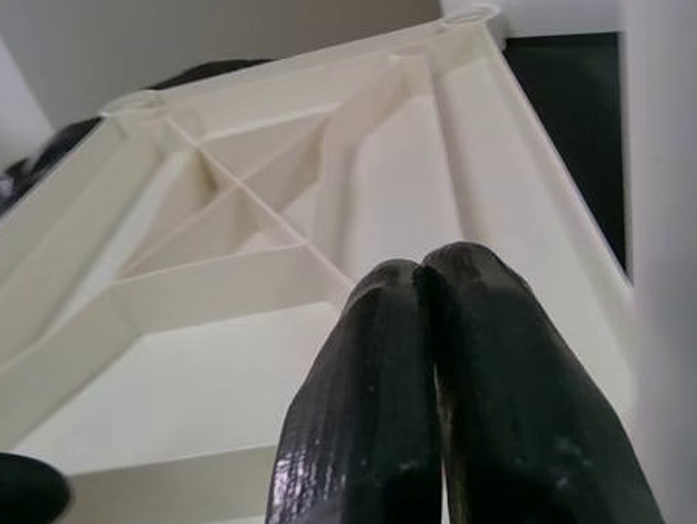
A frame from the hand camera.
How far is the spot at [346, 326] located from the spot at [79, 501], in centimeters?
A string stretched from the spot at [346, 326] to the spot at [79, 501] would measure 16.2 centimetres.
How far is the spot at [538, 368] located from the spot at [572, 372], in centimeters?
A string stretched from the spot at [538, 368] to the spot at [572, 372] would measure 0.4 centimetres.
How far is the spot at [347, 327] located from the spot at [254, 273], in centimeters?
A string stretched from the spot at [347, 327] to the spot at [254, 273] would measure 20.5 centimetres.
